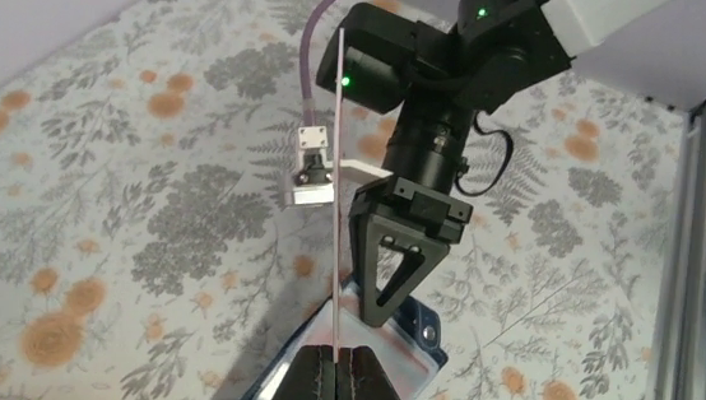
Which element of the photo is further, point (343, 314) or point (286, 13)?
point (286, 13)

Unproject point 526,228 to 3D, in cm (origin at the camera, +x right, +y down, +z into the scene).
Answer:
(17.8, 2.9, 57.6)

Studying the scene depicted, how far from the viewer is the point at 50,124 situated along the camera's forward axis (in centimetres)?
56.0

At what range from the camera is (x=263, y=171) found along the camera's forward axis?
22.30 inches

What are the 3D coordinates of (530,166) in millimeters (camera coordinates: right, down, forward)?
(201, -39, 634)

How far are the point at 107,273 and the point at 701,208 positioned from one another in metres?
0.628

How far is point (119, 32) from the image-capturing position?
26.34 inches

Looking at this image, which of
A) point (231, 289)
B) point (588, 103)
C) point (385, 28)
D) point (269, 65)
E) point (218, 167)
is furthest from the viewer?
point (588, 103)

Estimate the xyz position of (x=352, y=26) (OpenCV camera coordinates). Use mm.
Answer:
(-1, -121, 379)

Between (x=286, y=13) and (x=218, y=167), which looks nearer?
(x=218, y=167)

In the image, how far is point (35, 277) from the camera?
1.494 feet

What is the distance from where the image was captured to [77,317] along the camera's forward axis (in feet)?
1.445

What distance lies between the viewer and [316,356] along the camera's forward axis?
87 mm

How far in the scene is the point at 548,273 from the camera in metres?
0.545

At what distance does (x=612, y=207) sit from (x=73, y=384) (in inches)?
21.66

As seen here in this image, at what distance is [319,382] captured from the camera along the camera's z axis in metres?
0.080

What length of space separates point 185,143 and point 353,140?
183 millimetres

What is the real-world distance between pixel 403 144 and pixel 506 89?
0.083m

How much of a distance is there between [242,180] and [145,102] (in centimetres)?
15.6

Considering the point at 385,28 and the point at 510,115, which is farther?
the point at 510,115

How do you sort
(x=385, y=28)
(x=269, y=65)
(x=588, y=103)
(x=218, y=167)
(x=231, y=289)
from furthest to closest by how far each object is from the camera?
(x=588, y=103), (x=269, y=65), (x=218, y=167), (x=231, y=289), (x=385, y=28)

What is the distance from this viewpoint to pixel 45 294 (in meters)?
0.448

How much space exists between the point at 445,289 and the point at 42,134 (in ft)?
1.419
